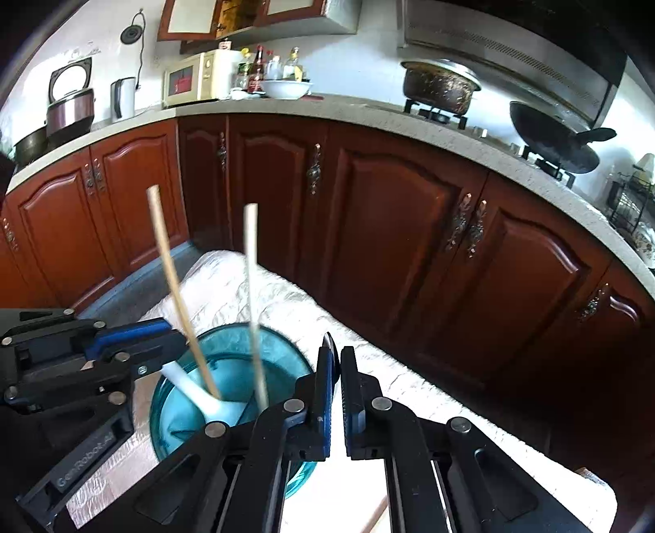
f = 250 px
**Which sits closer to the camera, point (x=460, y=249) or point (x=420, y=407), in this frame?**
point (x=420, y=407)

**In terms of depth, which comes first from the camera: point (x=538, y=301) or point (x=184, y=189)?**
point (x=538, y=301)

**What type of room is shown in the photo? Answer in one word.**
Kitchen

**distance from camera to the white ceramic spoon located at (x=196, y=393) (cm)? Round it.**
15

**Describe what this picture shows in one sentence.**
A black robot gripper reaches toward a teal round container holding a white spoon and long sticks on a pale patterned surface, with dark reddish wooden cabinets and a counter of cookware behind it.

